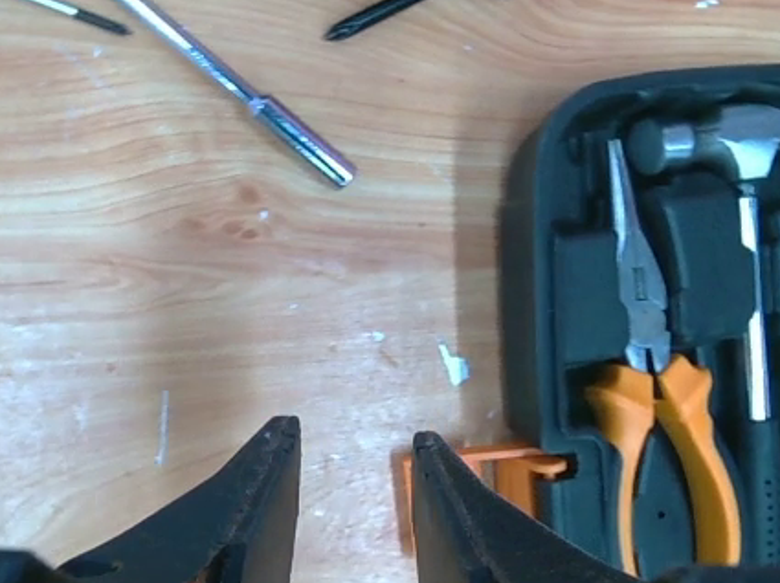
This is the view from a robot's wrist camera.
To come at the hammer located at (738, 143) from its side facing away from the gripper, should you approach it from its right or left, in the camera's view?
right
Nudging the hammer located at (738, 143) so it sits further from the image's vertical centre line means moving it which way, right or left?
right
